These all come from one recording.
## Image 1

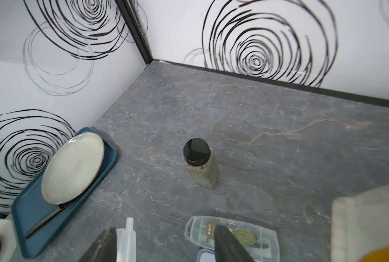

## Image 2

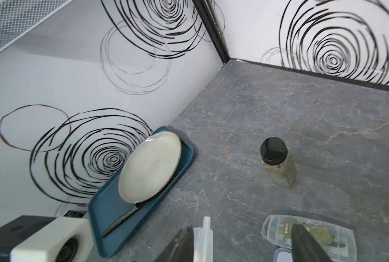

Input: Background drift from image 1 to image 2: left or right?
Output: Right
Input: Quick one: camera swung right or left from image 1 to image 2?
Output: Left
